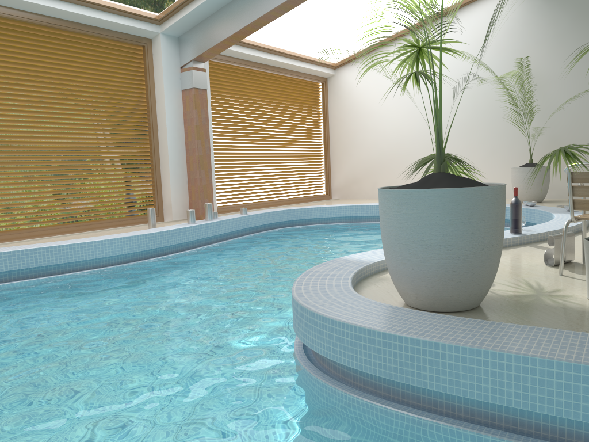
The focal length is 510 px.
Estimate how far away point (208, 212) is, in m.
7.505
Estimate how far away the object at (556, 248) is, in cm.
372.1
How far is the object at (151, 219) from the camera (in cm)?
726.7
